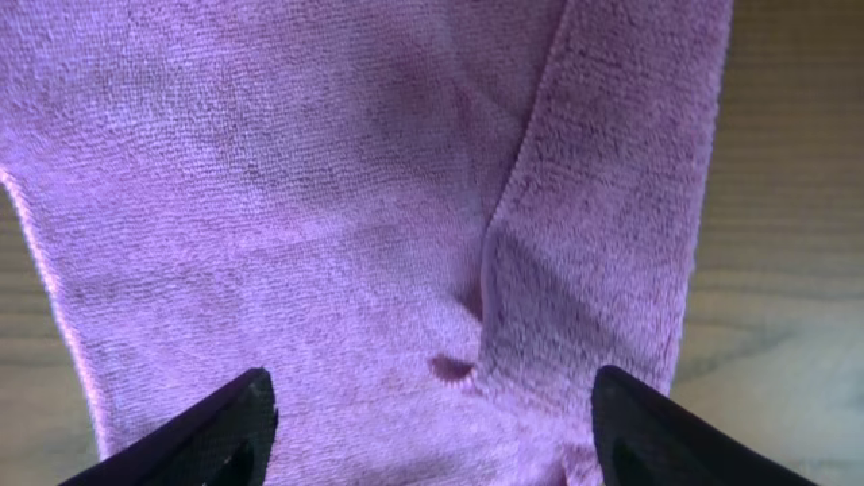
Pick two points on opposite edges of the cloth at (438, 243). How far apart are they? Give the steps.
Real span ~ 23.7 cm
Edge pixels: (29, 243), (694, 243)
Apparent span = 694 - 29 = 665 px
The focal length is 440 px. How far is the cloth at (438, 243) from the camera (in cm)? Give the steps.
Distance = focal length * real span / apparent span = 440 * 23.7 / 665 = 15.7 cm
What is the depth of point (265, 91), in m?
0.143
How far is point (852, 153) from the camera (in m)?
0.165
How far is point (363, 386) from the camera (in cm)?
16.9
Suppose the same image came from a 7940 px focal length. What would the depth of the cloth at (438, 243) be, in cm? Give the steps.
Distance = focal length * real span / apparent span = 7940 * 23.7 / 665 = 283.0 cm
